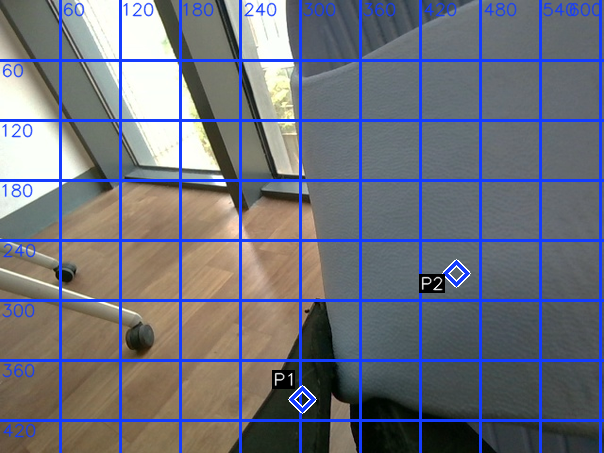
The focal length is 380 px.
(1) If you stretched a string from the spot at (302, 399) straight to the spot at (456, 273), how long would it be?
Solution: 1.4 in
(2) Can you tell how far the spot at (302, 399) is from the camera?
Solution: 2.5 in
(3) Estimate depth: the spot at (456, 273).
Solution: 2.6 in
